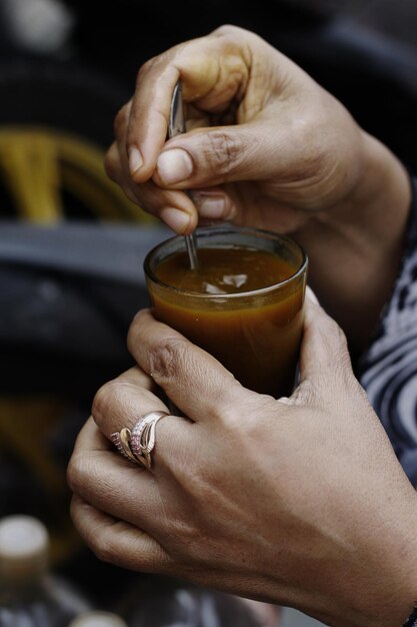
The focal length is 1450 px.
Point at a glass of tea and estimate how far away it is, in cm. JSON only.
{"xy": [236, 299], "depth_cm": 58.5}
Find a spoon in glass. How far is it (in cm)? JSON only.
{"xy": [174, 131], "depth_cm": 64.1}
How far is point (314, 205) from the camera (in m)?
0.732
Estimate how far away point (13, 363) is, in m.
0.808
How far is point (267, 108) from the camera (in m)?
0.696
